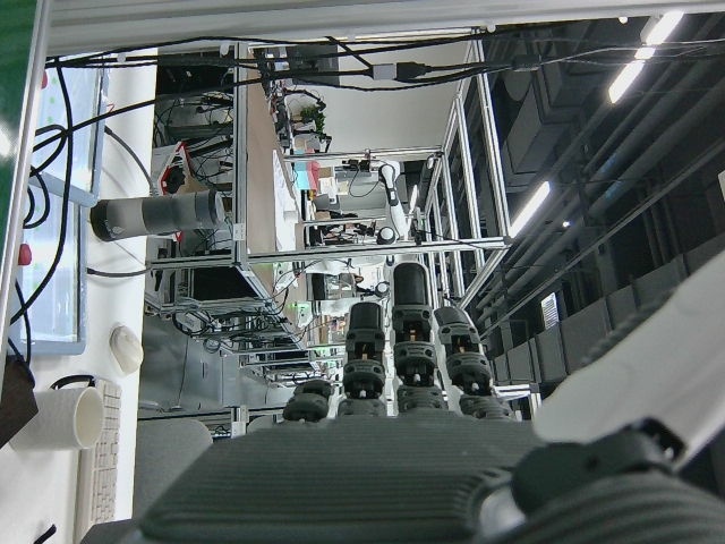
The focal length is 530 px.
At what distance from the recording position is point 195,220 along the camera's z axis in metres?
0.984

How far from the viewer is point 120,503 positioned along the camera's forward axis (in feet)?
3.222

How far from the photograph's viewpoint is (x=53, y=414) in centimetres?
70.5

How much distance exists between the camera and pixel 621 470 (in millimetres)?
95

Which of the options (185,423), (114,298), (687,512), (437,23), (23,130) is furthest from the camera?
(185,423)

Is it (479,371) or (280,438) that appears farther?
(479,371)

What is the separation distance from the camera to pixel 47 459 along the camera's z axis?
76.4cm

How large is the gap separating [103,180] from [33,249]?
0.319 m

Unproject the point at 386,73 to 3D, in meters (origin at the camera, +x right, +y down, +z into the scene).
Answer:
(0.024, -0.214, 0.555)

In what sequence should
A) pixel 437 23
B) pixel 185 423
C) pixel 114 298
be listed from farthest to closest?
pixel 185 423
pixel 114 298
pixel 437 23

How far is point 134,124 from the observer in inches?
45.25

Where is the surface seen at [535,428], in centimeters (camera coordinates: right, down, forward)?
(3.8, 3.4, 11.6)

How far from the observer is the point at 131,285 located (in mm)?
1102

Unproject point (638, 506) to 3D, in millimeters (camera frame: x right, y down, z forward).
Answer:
(45, 38, 87)

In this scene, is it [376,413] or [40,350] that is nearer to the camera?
[376,413]

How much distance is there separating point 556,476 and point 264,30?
53.2cm

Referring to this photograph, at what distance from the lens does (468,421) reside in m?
0.134

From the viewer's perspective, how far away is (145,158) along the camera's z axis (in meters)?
1.217

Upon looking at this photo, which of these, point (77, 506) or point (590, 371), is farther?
point (77, 506)

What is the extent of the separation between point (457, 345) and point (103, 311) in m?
0.902

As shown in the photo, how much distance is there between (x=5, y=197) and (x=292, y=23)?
331 millimetres

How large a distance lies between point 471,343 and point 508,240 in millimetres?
2132

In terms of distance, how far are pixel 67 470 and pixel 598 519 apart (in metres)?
0.922
